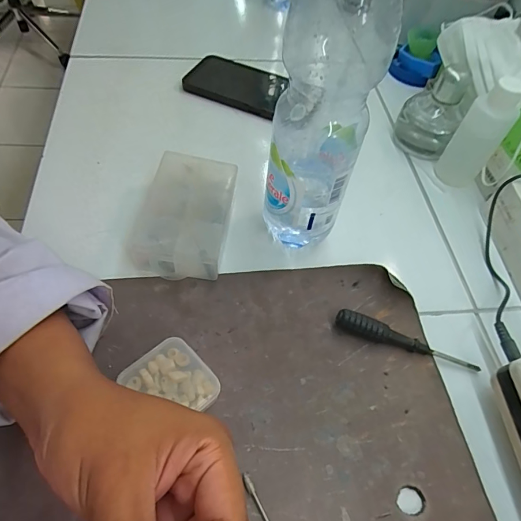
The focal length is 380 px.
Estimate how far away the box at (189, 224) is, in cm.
34.2
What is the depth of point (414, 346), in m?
0.29
